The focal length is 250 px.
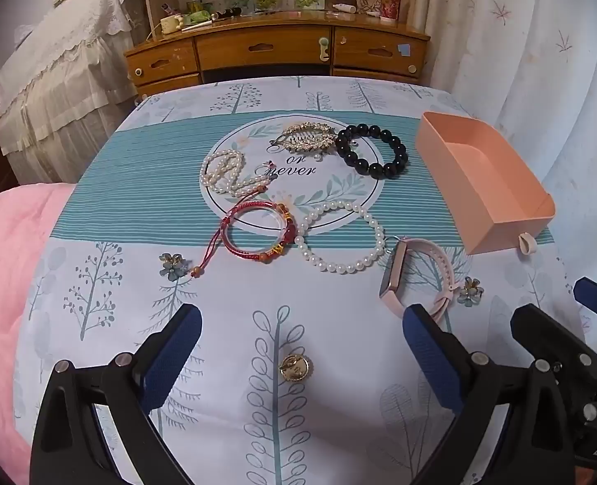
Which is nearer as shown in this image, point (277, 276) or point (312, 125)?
point (277, 276)

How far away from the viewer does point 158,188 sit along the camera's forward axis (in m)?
0.254

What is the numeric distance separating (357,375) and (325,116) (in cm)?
31.7

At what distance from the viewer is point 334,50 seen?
27.19 inches

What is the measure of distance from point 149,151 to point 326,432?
38.0 centimetres

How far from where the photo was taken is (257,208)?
232mm

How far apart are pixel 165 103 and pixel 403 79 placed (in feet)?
2.692

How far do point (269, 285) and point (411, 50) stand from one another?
0.941 m

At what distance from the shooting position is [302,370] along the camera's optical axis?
0.154 metres

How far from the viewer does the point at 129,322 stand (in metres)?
0.170

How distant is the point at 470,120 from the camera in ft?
0.846

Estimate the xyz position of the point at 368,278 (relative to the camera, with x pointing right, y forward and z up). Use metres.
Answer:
(0.055, 0.191, -0.028)

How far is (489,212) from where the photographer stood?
16.2 cm

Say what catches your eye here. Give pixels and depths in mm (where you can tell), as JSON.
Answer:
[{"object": "small pearl strand", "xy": [224, 173]}, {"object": "red cord bracelet", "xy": [258, 233]}, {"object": "gold brooch", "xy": [305, 137], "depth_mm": 292}, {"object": "pink watch", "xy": [416, 278], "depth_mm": 188}, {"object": "black bead bracelet", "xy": [371, 150]}, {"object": "white pearl bracelet", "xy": [343, 235]}]

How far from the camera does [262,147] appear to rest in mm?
283

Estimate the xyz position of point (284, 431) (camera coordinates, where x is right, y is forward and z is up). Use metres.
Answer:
(-0.010, 0.132, -0.123)

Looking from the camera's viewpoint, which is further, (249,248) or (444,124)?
(444,124)

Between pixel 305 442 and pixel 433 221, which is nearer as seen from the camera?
pixel 305 442
